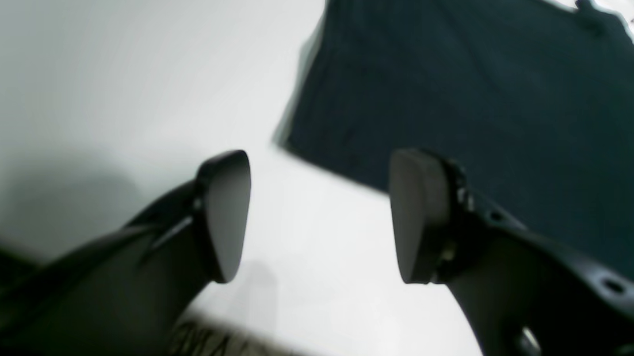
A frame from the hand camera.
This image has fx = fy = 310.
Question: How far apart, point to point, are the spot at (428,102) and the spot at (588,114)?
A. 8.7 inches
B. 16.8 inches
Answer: A

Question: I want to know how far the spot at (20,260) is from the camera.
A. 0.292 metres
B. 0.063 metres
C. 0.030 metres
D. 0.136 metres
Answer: D

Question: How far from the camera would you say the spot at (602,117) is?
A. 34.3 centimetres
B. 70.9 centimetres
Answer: A

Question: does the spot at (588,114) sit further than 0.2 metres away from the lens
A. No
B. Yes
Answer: B

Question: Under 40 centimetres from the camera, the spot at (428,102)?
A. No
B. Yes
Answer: B

